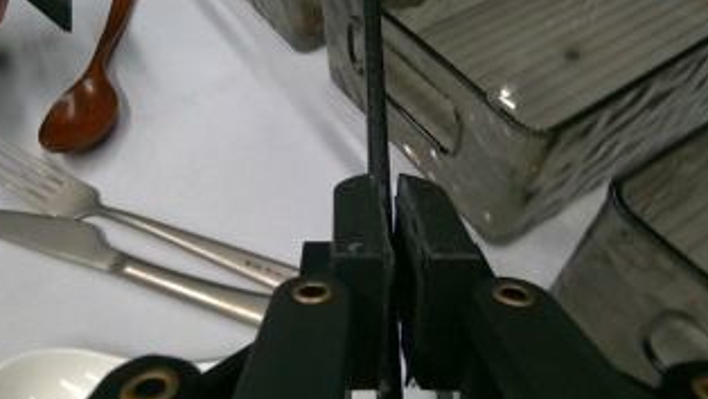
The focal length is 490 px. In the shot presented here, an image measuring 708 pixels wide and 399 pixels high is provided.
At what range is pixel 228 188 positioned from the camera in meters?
0.254

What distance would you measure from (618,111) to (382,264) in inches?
5.77

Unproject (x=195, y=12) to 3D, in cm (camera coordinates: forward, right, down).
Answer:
(35.2, -11.8, -13.8)

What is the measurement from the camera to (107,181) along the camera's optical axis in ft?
0.859

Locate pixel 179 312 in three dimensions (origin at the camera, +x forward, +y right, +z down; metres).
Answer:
(0.214, -0.077, 0.049)

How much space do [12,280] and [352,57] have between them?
0.654 ft

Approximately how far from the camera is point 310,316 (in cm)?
6.4

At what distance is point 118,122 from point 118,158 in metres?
0.031

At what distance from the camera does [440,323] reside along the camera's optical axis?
75mm

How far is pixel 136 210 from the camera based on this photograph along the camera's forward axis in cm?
24.8

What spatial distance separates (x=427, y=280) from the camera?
0.242ft

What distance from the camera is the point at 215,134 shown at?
0.908 feet

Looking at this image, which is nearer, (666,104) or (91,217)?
(666,104)

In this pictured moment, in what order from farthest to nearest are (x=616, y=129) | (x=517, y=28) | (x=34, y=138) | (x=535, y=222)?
(x=517, y=28) > (x=34, y=138) > (x=535, y=222) > (x=616, y=129)

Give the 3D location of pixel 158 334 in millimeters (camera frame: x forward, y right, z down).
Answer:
(209, -84, 58)

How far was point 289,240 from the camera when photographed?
0.761 feet

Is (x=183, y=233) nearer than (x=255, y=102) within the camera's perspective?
Yes

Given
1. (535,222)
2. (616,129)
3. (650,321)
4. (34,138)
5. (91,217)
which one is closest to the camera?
(650,321)

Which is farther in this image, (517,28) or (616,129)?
(517,28)

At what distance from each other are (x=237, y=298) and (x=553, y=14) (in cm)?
26.6

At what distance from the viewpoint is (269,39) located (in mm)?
326

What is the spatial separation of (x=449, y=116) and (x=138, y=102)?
0.661ft

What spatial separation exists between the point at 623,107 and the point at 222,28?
264 millimetres
